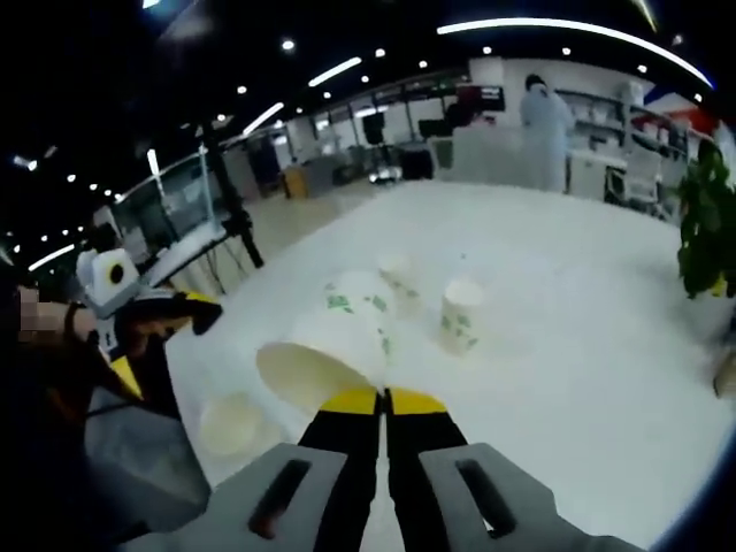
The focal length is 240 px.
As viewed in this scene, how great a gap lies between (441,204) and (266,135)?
218.21 inches

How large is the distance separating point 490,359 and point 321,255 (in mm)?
483

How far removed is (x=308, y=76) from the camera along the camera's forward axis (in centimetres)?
330.3

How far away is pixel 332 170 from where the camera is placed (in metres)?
4.905

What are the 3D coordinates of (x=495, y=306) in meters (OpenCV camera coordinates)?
(0.180, 0.042, 0.352)

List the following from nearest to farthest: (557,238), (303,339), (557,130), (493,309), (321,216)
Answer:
(303,339)
(493,309)
(557,238)
(557,130)
(321,216)

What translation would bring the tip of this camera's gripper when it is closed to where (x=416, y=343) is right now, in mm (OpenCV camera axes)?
(39, 33, 201)

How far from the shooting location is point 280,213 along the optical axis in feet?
14.572

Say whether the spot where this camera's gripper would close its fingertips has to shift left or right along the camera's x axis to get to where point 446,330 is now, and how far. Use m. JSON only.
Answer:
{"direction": "right", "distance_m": 0.069}

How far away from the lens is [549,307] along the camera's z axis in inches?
12.49

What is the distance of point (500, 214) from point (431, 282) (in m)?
0.379

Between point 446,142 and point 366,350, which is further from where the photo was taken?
point 446,142

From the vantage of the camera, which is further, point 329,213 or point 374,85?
point 374,85

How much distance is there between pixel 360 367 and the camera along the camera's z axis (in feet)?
0.344

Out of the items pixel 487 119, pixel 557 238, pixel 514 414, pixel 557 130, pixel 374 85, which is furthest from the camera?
pixel 374 85

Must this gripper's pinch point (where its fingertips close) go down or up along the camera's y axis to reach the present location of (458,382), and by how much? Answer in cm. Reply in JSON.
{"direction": "down", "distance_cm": 6.7}

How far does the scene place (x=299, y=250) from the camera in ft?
2.263

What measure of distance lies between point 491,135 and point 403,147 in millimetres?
3871

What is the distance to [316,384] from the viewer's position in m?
0.113

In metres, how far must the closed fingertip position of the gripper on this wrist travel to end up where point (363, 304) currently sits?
0.047

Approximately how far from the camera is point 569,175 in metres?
1.729

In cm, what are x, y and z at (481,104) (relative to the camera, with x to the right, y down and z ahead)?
(113.2, -197.4, 204.8)

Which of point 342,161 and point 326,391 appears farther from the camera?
point 342,161

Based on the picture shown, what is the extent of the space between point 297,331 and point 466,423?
215 millimetres

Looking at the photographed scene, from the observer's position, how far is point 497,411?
218 millimetres

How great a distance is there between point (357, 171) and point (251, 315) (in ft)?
17.348

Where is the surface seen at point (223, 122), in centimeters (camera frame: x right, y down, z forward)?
(-344.9, -346.6, 371.1)
